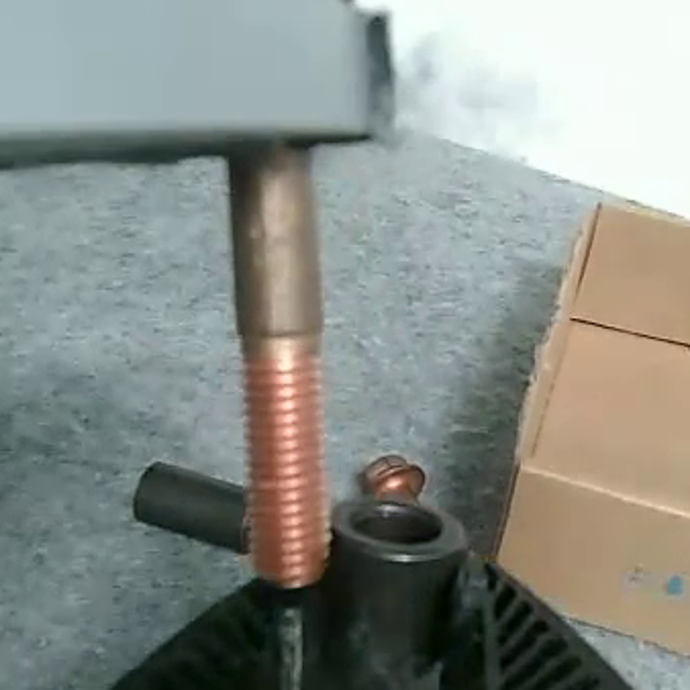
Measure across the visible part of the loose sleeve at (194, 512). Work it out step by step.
True span ≈ 1.7 cm
Edges: (187, 535), (205, 477)
Span in pixels = √((205 - 187)² + (535 - 477)²) = 61 px
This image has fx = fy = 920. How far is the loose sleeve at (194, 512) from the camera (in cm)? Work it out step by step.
Distance from the camera = focal length · true span / span in pixels = 920 · 1.7 / 61 = 25.6 cm
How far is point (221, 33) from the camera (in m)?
0.07
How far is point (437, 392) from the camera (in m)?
0.32
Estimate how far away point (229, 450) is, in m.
0.29
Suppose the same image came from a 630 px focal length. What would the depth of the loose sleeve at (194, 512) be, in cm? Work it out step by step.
Distance from the camera = focal length · true span / span in pixels = 630 · 1.7 / 61 = 17.6 cm
